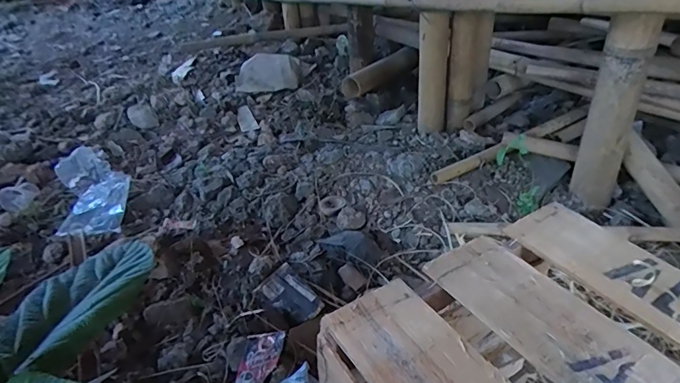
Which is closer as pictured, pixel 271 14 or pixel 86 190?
pixel 86 190

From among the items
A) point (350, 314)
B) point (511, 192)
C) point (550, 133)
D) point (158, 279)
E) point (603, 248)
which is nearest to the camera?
point (350, 314)

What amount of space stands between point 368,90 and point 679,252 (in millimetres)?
1017

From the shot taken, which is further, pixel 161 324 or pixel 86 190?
pixel 86 190

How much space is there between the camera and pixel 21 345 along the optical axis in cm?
45.8

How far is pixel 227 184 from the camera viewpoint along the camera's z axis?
1243 millimetres

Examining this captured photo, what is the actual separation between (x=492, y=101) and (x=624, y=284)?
1125 millimetres

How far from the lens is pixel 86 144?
1.555m

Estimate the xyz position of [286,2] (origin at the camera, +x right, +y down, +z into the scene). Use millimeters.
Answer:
(-223, -794, 1907)

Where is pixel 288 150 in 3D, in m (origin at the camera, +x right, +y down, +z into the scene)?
(-0.160, -0.127, 1.399)

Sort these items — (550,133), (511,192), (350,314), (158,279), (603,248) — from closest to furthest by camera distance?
1. (350,314)
2. (603,248)
3. (158,279)
4. (511,192)
5. (550,133)

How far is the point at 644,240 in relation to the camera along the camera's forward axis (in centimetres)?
99.8

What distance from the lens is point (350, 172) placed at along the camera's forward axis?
4.231ft

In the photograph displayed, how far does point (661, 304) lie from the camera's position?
1.408ft

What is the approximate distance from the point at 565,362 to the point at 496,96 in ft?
4.050

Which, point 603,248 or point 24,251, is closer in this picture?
point 603,248

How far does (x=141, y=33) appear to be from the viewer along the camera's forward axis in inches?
102.89

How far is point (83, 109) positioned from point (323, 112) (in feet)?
3.054

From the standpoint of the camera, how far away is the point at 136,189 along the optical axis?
127.7 centimetres

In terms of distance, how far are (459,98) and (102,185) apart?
104.4 cm

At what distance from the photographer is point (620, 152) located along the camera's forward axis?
104.1cm

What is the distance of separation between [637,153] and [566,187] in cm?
18.2

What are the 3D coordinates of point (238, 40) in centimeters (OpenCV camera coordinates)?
(-45.6, -67.9, 204.4)
